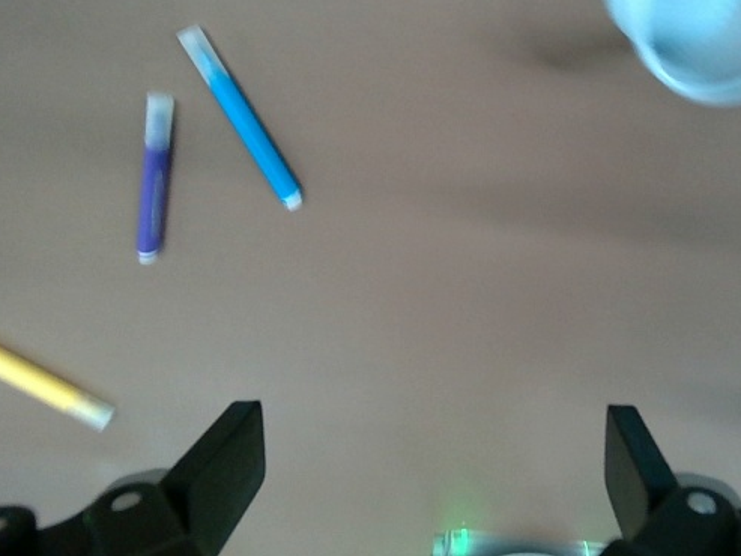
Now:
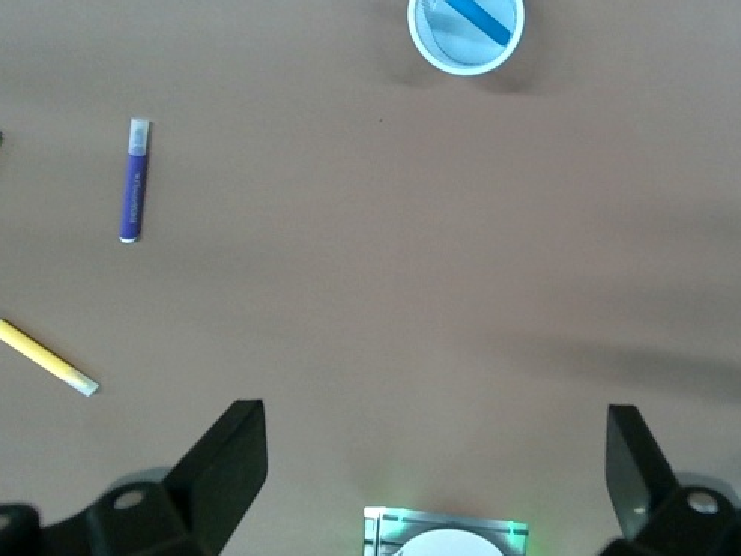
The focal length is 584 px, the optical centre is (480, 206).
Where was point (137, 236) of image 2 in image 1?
[159, 251]
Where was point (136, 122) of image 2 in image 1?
[154, 100]
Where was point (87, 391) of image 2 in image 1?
[100, 418]
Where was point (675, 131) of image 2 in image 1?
out of view
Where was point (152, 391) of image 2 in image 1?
[184, 420]
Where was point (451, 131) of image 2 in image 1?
[612, 140]
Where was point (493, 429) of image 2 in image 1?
[596, 466]
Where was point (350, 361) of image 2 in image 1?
[437, 398]
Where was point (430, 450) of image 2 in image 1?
[520, 484]
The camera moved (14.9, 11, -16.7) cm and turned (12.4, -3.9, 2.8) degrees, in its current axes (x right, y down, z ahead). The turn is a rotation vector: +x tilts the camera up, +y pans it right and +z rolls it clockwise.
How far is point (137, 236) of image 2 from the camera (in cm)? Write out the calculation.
Same point in image 1: (159, 251)
Lens distortion: small
With the camera's turn undone = (159, 251) rotated by (-12.4, 3.9, -2.8) degrees = (202, 394)
Disparity in y = 394 - 236 = 158 px
Pixels from centre = 394 - 206 = 188 px
Depth = (focal length * move down - pixels from centre * move ahead) / disparity = (584 * 11 - 188 * (-16.7)) / 158 = (6424 - (-3139.6)) / 158 = 9563.6 / 158 = 60.5 cm
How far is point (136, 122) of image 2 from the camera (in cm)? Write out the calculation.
Same point in image 1: (154, 100)
Lens distortion: small
With the camera's turn undone = (154, 100) rotated by (-12.4, 3.9, -2.8) degrees = (206, 243)
Disparity in y = 243 - 122 = 121 px
Pixels from centre = 243 - 206 = 37 px
Depth = (focal length * move down - pixels from centre * move ahead) / disparity = (584 * 11 - 37 * (-16.7)) / 121 = (6424 - (-617.9)) / 121 = 7041.9 / 121 = 58.2 cm
